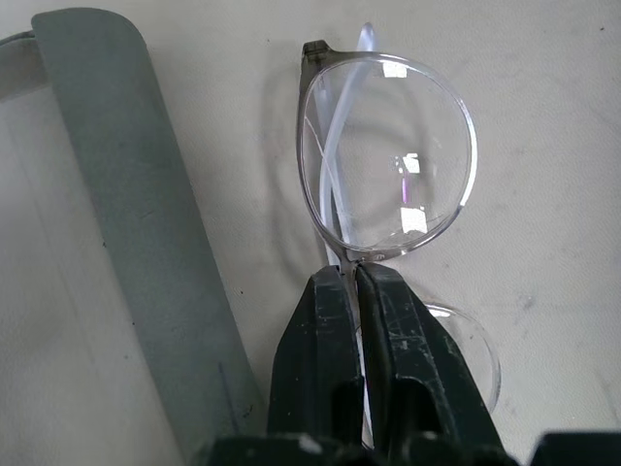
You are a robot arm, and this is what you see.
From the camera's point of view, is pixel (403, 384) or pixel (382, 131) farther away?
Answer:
Pixel (382, 131) lies farther out.
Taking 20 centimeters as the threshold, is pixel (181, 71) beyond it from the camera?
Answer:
No
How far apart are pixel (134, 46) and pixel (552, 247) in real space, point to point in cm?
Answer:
It comes to 13.3 centimeters.
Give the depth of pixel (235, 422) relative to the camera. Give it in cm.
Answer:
Somewhere near 10.3 centimeters.
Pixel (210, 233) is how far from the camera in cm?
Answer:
Somewhere near 11.7 centimeters.
